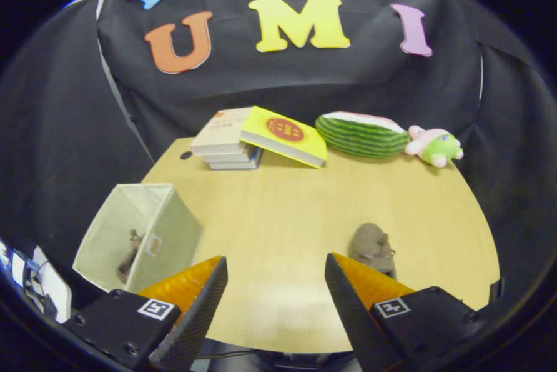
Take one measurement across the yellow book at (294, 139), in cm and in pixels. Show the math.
Physical size ≈ 26.7 cm
Edge pixels: (244, 121), (326, 151)
Size in pixels = √((326 - 244)² + (151 - 121)²) = 87 px
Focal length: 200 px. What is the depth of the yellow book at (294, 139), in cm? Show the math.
Depth = focal length · physical size / size in pixels = 200 · 26.7 / 87 = 61.4 cm
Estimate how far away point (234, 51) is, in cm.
63.8
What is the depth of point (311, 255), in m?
0.40
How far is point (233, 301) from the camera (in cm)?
33.7
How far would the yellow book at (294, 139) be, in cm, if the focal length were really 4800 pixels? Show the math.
Depth = focal length · physical size / size in pixels = 4800 · 26.7 / 87 = 1473.1 cm
